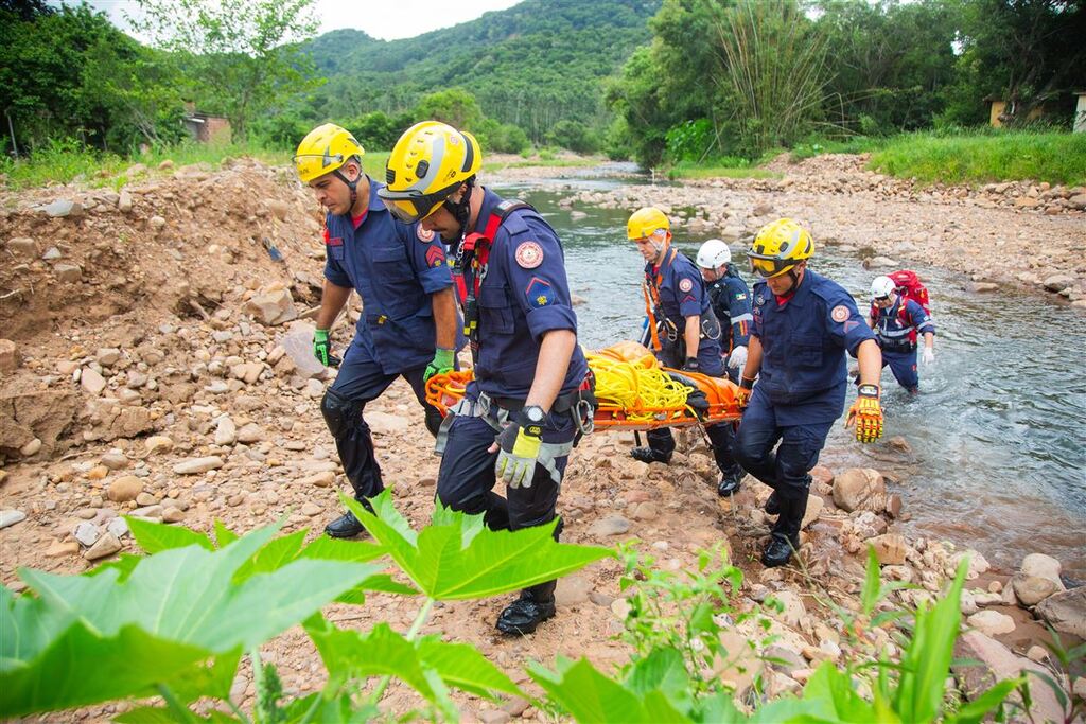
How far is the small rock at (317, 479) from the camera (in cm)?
453.1
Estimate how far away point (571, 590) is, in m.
3.453
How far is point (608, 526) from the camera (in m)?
4.180
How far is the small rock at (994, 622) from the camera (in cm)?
366.6
